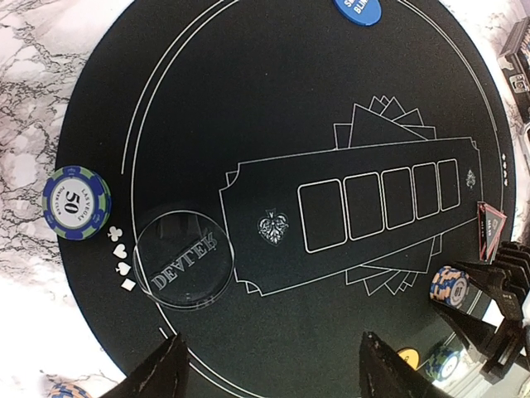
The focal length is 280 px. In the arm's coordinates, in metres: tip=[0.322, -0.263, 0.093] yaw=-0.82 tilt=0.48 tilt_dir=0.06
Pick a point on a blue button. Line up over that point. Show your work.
Blue button: pixel (363, 12)
Spot straight below the gripper: (231, 281)
Error right in the image ≈ 0.110 m
Error up in the image ≈ 0.204 m
Image right, in the arm's axes = (cos(yaw), sin(yaw)) = (cos(-0.82), sin(-0.82)) = (0.682, -0.731)
Image up, in the arm's axes = (-sin(yaw), cos(yaw)) = (0.731, 0.682)
Move = error right × image right + error up × image up = 0.110 × (0.682, -0.731) + 0.204 × (0.731, 0.682) = (0.224, 0.059) m
New position = tip + move = (0.322, -0.263) + (0.224, 0.059) = (0.546, -0.204) m
Length of the move = √(0.224² + 0.059²) = 0.232 m
Lined up before moving (within 0.02 m)? 0.232 ≥ 0.02, so no
